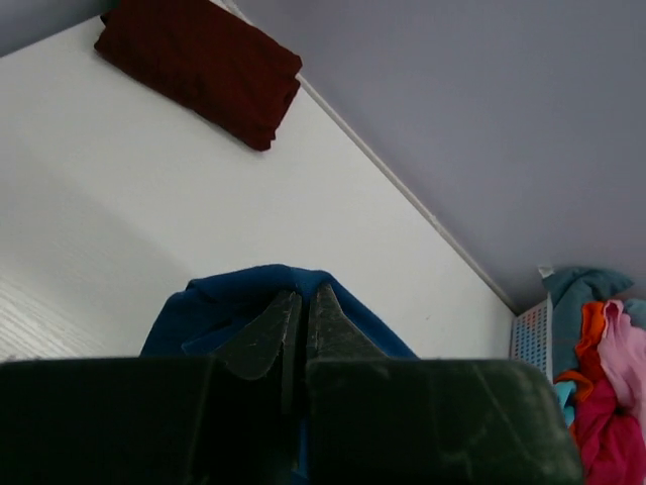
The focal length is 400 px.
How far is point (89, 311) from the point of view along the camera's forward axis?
0.370 metres

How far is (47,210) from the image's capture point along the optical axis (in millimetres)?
377

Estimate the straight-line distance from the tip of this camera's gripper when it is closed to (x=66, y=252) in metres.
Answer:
0.331

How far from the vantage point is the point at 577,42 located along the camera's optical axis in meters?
0.518

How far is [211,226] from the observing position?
47.9 centimetres

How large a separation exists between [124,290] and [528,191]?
651 mm

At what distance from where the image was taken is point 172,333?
15.6cm

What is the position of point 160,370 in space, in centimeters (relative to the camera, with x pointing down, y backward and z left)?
(1.1, -3.5, 1.5)

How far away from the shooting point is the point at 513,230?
764 mm

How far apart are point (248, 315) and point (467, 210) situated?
0.703m

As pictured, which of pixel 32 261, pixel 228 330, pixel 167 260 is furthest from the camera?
pixel 167 260

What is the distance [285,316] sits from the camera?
0.106 meters

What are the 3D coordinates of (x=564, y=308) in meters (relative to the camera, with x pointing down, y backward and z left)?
(0.111, -0.721, -0.440)

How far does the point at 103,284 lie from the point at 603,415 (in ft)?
2.321

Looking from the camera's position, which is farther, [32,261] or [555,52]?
[555,52]

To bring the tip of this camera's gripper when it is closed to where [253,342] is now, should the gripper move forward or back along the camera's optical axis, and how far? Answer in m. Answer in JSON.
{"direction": "back", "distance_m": 0.061}

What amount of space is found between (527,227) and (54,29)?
788 mm

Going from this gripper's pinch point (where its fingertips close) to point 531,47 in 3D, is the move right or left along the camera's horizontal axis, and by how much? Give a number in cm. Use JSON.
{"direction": "right", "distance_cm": 29.1}

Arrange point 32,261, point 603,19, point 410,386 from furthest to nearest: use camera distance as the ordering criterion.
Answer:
point 603,19 → point 32,261 → point 410,386

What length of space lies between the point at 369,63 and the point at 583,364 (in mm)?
604

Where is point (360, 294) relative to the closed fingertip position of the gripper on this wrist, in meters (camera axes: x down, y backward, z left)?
(0.053, -0.445, -0.058)

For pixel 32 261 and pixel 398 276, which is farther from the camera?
pixel 398 276

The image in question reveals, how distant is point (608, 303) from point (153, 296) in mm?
744

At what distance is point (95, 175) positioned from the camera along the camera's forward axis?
415 millimetres

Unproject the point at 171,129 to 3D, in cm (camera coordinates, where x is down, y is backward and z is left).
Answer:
(-14.7, -48.9, 19.3)

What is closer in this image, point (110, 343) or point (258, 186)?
point (110, 343)

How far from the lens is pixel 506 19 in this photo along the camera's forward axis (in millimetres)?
530
